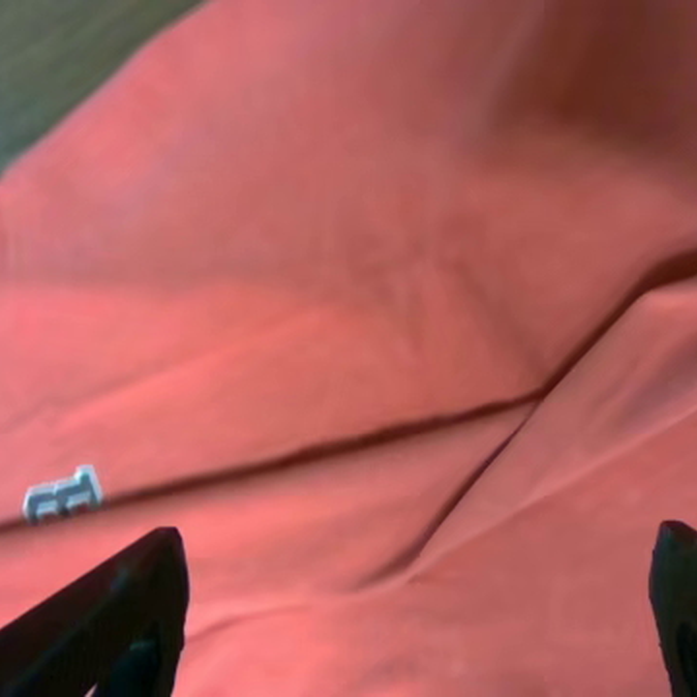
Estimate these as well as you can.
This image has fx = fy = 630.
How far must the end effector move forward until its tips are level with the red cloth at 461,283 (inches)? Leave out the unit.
5.5
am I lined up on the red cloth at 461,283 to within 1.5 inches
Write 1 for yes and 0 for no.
1
